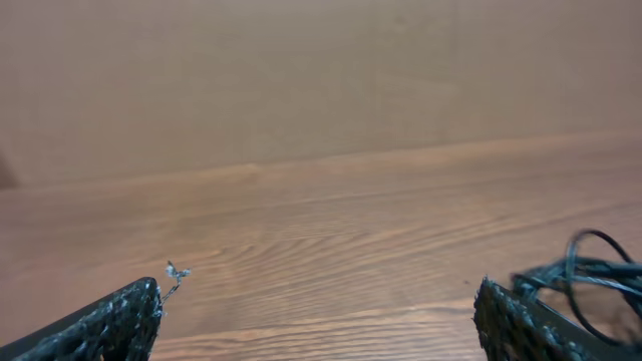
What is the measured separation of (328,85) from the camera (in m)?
0.576

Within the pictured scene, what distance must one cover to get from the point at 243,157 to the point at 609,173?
60.3 centimetres

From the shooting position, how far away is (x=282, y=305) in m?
0.317

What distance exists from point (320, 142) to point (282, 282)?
0.331m

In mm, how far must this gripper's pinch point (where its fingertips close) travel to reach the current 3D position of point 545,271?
264

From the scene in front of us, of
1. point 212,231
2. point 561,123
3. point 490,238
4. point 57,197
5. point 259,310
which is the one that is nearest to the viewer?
point 259,310

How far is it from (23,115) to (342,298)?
616 mm

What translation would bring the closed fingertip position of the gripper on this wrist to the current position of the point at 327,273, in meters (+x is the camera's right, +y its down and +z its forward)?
(0.007, 0.065, 0.254)

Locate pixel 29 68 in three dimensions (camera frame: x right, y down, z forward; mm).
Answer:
(-469, -180, 519)

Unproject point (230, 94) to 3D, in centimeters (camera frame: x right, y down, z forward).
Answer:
(-15.9, -15.0, 56.5)

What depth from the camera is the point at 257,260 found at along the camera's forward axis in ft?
1.238

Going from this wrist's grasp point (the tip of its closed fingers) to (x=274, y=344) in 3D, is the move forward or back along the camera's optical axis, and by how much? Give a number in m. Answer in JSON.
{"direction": "forward", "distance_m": 0.183}

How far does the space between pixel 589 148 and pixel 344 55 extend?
0.464 m

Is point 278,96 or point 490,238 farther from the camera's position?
point 278,96

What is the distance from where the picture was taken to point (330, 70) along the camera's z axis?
566mm

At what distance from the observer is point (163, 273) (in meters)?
0.368

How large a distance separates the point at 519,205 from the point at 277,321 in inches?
13.78

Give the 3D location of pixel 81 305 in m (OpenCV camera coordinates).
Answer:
(-0.249, 0.129, 0.334)

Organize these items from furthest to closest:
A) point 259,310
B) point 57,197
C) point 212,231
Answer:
point 57,197 → point 212,231 → point 259,310

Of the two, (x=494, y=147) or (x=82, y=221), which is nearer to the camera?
(x=82, y=221)

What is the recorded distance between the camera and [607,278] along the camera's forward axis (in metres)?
0.273

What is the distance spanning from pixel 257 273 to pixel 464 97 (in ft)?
1.631

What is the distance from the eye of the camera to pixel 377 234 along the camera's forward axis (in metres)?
0.404

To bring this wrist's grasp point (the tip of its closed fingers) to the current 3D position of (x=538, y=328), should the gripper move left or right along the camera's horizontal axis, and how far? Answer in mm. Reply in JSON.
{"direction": "right", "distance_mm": 47}

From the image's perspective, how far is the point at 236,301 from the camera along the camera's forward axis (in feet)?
1.065

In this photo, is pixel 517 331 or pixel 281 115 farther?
pixel 281 115

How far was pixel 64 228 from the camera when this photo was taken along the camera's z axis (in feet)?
1.534
